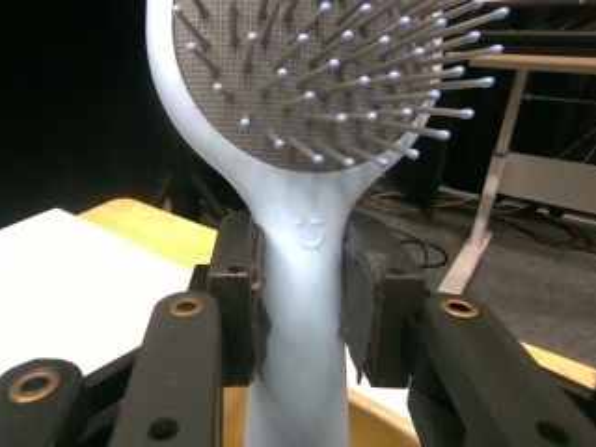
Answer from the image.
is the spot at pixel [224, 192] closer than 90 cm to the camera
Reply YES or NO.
NO
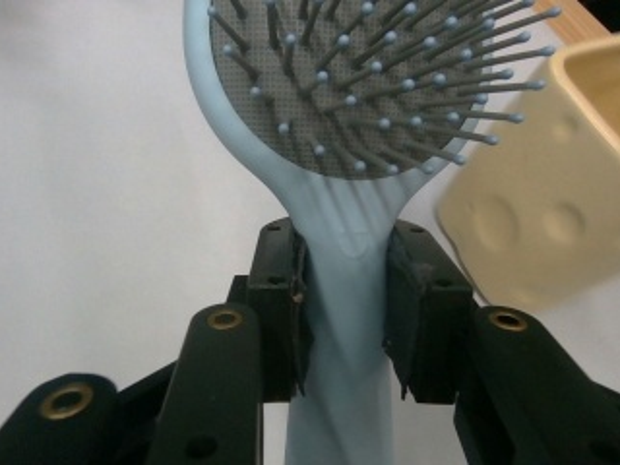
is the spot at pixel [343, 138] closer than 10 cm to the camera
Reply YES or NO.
YES
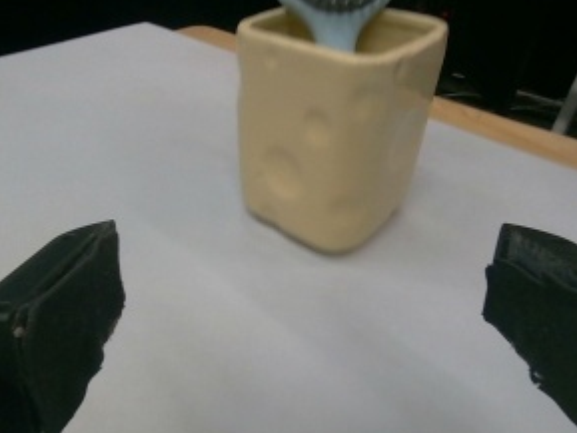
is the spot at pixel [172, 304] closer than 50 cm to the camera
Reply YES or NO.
YES
